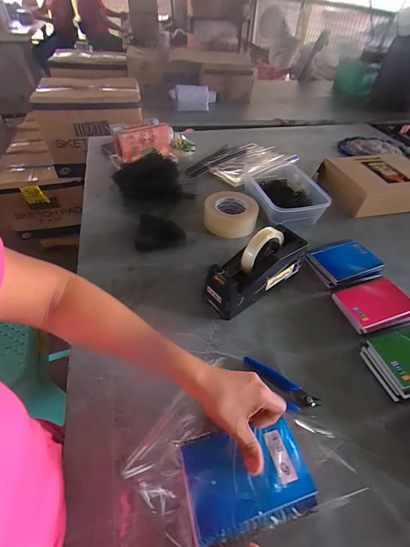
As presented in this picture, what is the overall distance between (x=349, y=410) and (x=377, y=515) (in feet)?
0.38

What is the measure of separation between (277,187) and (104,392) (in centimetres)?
67.4

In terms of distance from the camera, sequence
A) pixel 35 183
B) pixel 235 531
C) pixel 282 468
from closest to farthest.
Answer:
1. pixel 235 531
2. pixel 282 468
3. pixel 35 183

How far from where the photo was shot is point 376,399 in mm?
414

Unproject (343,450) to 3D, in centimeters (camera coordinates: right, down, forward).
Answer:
(18.8, 24.0, 36.6)

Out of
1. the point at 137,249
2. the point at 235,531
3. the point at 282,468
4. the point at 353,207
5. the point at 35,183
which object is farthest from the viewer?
the point at 35,183

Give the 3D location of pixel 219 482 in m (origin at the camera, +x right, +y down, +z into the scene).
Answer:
(0.015, 0.221, 0.286)

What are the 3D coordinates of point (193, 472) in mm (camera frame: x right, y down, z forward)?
(-13, 215, 293)

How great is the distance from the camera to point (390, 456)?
1.213 feet

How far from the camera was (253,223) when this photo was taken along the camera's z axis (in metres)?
0.65

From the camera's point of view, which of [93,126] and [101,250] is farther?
[93,126]

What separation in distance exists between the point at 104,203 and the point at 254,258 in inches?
19.08

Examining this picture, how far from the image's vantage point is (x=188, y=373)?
298 millimetres

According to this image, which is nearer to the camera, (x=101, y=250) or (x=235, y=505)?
(x=235, y=505)

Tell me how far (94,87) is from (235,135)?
892 mm

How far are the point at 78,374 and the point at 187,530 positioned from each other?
255 mm

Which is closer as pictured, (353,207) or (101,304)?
(101,304)

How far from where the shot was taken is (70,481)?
32.9 cm

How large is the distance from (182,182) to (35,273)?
2.104ft

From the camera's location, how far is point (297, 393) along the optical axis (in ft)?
1.34

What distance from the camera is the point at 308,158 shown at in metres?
1.08

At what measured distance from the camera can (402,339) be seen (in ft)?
1.51

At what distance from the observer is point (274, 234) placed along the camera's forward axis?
0.48 metres
